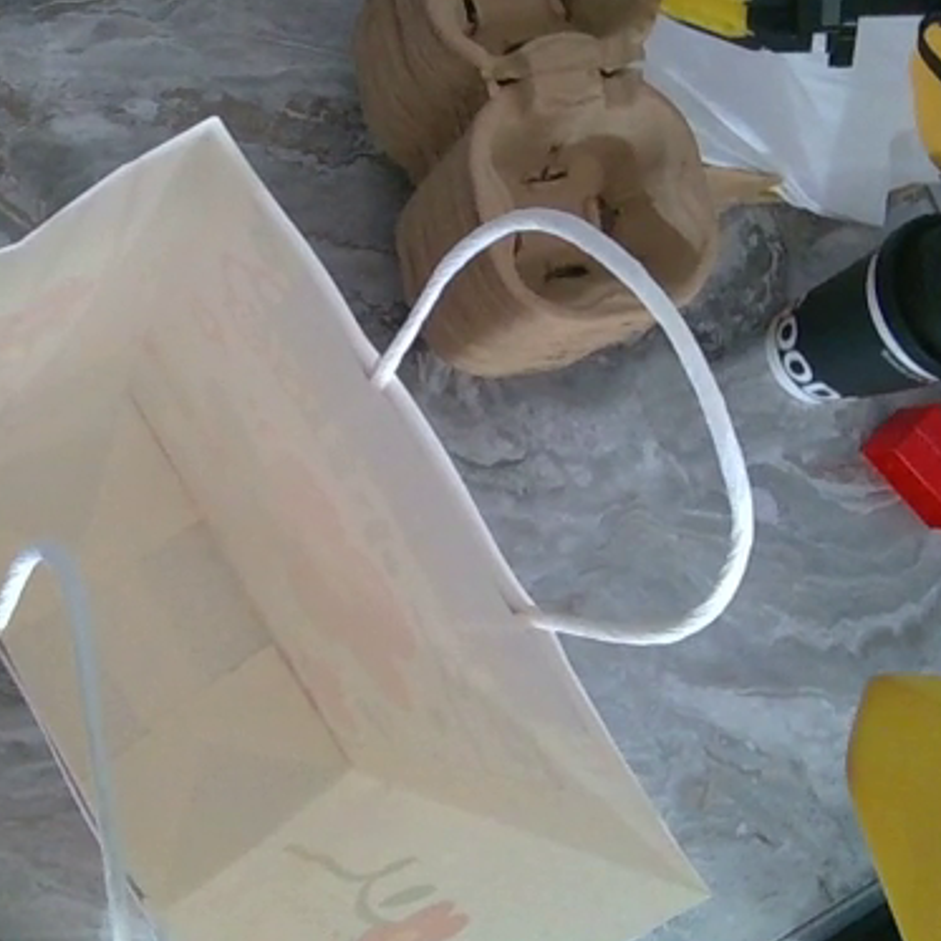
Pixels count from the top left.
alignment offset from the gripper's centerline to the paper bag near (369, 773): Right 1.1 centimetres / down 28.4 centimetres.
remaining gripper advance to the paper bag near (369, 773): 25.2 centimetres.
